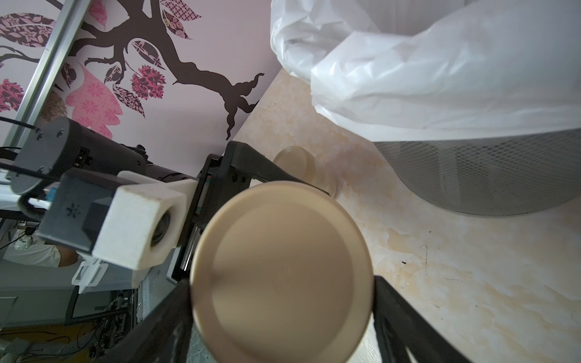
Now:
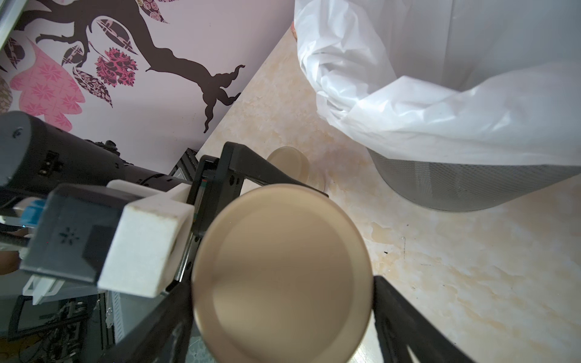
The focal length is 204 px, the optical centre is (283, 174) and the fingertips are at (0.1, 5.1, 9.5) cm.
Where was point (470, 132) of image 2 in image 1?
[426, 81]
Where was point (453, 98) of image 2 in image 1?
[404, 43]
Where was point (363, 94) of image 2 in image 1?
[318, 61]
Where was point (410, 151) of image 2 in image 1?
[386, 127]
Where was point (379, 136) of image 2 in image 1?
[347, 111]
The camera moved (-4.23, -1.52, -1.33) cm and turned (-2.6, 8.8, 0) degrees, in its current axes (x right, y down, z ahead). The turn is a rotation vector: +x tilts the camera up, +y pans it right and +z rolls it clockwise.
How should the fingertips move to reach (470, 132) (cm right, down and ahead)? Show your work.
Match in image 1: (426, 81)
Lens distortion: small
Corrected for the turn = (426, 81) rotated by (2.6, -8.8, 0) degrees = (386, 78)
Shift in x = 386 - 470 = -84 px
Pixels from centre = 386 - 283 = 103 px
Depth = (focal length * move right - pixels from centre * move ahead) / shift = (204 * (-4.23) - 103 * (-1.33)) / (-84) = (-862.92 - (-136.99)) / (-84) = -725.93 / (-84) = 8.6 cm
Right of the camera = (x - centre x) * depth / focal length = (470 - 283) * 8.6 / 204 = 7.9 cm
Down from the camera = (y - centre y) * depth / focal length = (132 - 174) * 8.6 / 204 = -1.8 cm
Offset = (right, down, depth) - fingertips = (7.9, -1.8, 8.6) - (0.1, 5.1, 9.5) = (7.8, -6.9, -0.9) cm
Between the fingers? no
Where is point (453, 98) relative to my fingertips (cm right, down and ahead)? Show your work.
Match in image 1: (404, 43)
Lens distortion: small
Corrected for the turn = (404, 43) rotated by (2.6, -8.8, 0) degrees = (368, 40)
Shift in x = 368 - 453 = -85 px
Pixels from centre = 368 - 283 = 85 px
Depth = (focal length * move right - pixels from centre * move ahead) / shift = (204 * (-4.23) - 85 * (-1.33)) / (-85) = (-862.92 - (-113.05)) / (-85) = -749.87 / (-85) = 8.8 cm
Right of the camera ≈ 7.4 cm
Down from the camera ≈ -3.1 cm
Offset = (right, down, depth) - fingertips = (7.4, -3.1, 8.8) - (0.1, 5.1, 9.5) = (7.3, -8.2, -0.7) cm
Between the fingers? no
